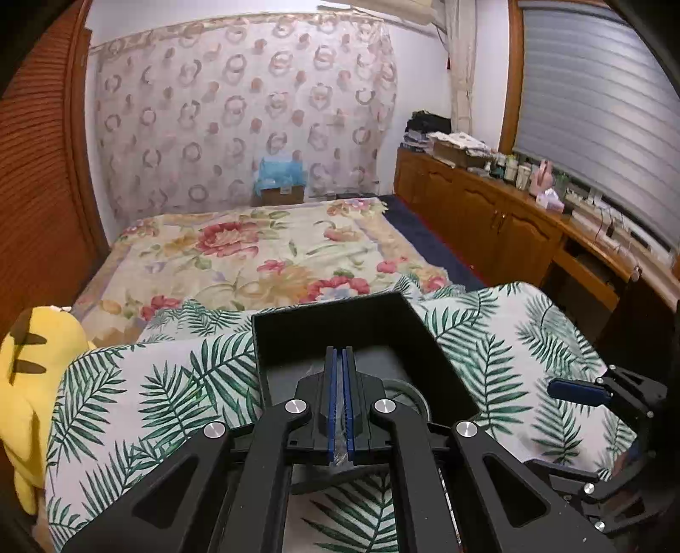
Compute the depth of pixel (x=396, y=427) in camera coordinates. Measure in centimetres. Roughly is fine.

That's 7 centimetres.

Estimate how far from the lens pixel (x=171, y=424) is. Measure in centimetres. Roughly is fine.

Depth: 16 centimetres.

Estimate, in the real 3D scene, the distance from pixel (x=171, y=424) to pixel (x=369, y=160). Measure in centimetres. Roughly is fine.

212 centimetres or so.

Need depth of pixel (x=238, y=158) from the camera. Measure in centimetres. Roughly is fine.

Roughly 162 centimetres.

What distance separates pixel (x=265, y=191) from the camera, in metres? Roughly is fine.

That's 1.65 metres.

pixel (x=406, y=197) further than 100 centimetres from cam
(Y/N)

Y

